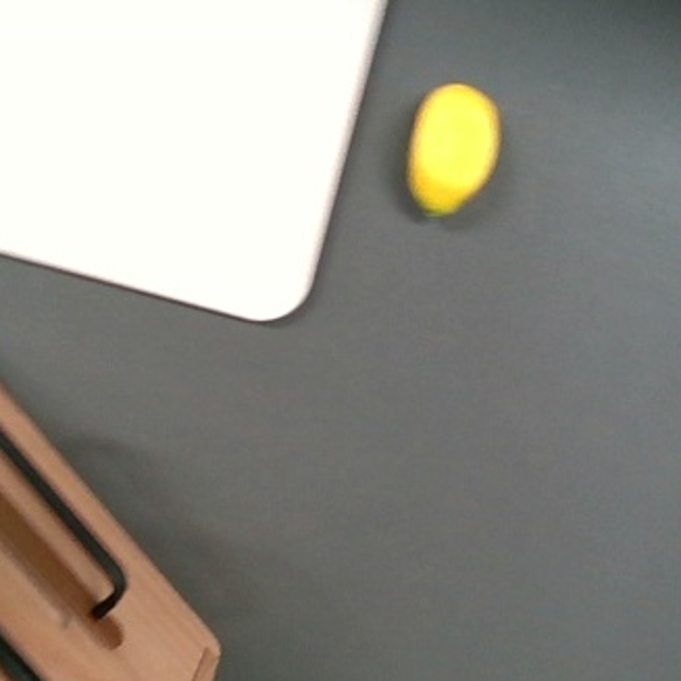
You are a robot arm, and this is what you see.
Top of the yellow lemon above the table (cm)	4
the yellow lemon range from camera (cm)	53
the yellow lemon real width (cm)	6
